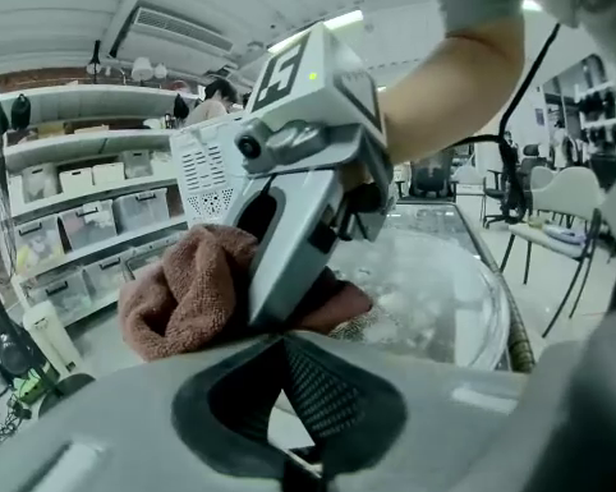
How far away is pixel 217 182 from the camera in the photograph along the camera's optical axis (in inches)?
13.99

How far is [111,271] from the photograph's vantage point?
42.26 inches

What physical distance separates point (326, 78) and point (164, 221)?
1.863m

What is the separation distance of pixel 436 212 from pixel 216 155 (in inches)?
20.12

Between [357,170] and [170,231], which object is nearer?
[357,170]

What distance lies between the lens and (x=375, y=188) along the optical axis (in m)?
0.139

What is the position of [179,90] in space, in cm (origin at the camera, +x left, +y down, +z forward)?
(125.7, -160.4, 136.1)

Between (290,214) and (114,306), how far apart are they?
6.634 ft

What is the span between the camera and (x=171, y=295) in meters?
0.096

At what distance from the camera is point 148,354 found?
0.249ft

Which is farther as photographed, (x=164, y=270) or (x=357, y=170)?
(x=357, y=170)

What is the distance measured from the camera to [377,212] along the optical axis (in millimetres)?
149

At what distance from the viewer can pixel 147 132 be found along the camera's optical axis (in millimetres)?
1140

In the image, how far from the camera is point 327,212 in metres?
0.118

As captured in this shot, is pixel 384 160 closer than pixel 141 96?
Yes

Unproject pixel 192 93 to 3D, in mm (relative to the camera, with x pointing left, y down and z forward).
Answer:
(1149, -1588, 1451)

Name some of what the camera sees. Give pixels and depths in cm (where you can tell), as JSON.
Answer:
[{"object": "cloth", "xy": [183, 297], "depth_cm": 9.5}, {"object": "plate", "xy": [442, 290]}]

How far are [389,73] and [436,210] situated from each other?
436.6 cm
